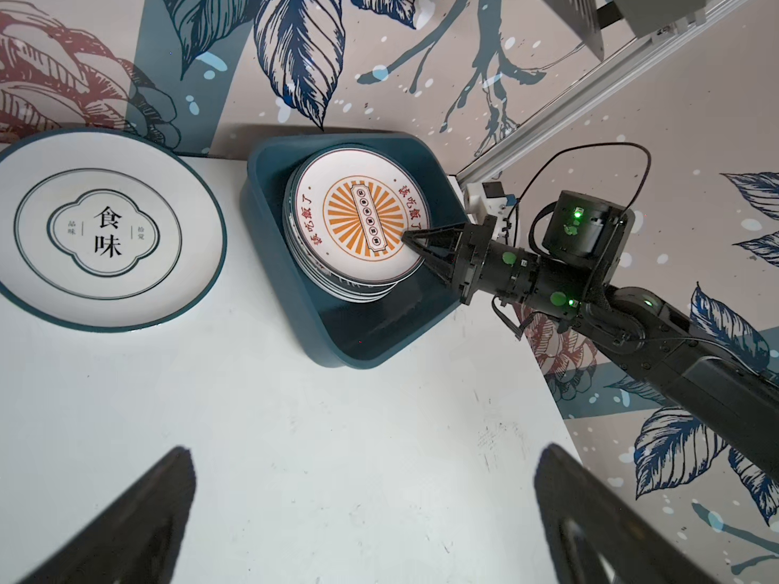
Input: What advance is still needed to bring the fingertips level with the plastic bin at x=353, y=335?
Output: 286 millimetres.
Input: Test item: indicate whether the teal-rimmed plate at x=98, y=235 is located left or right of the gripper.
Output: Left.
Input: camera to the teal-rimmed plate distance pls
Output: 305 millimetres.
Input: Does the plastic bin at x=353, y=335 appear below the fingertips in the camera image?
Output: No.
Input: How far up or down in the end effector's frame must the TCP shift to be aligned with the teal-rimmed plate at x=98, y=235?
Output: Down by 33 millimetres.
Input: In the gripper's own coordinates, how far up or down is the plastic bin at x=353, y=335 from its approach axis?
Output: Down by 184 millimetres.
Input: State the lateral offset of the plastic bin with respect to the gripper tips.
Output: Left by 9 millimetres.
